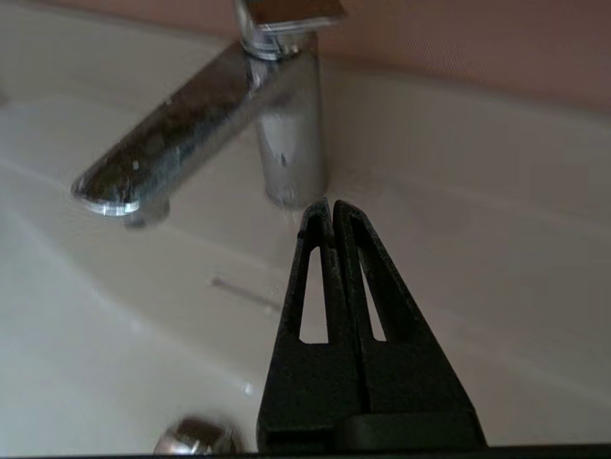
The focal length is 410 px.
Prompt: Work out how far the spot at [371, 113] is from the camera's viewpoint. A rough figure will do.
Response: 11 inches

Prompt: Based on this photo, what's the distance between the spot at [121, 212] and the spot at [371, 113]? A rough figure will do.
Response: 7 inches

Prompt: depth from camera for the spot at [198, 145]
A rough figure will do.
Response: 7 inches

